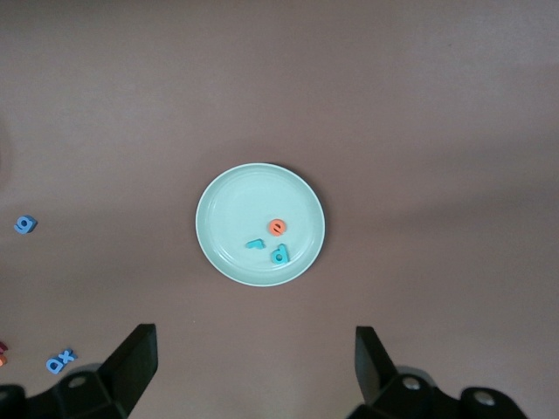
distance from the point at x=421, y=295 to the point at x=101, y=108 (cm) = 58.5
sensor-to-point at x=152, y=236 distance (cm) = 56.1
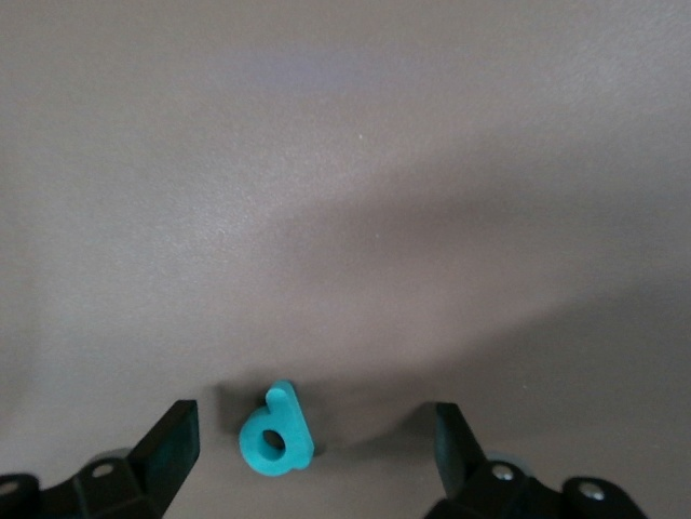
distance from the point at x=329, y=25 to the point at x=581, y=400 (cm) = 15.4
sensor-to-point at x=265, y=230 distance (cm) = 15.0
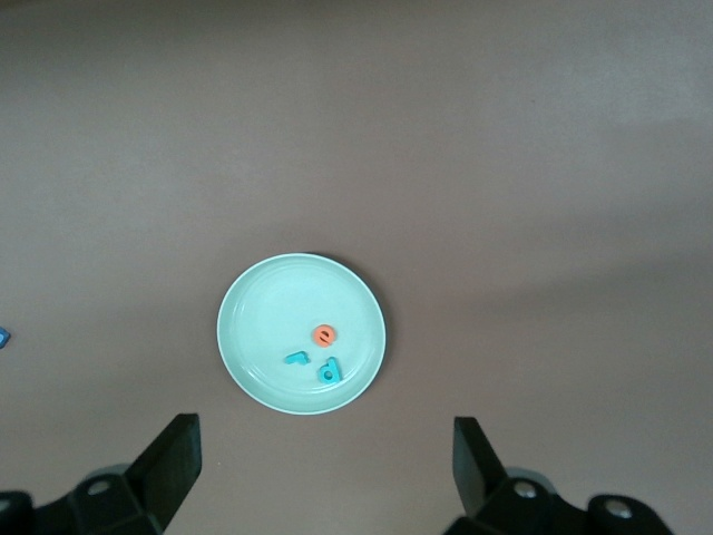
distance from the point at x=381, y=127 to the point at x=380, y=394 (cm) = 31.8
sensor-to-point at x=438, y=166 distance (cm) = 48.1
